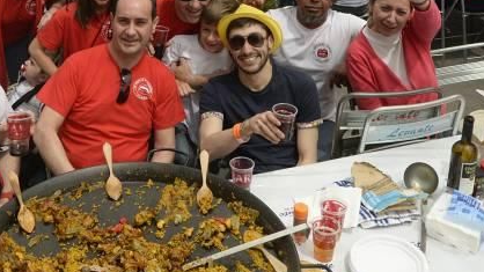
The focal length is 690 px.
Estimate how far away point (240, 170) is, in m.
2.848
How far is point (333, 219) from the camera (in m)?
2.661
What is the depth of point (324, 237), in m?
2.504
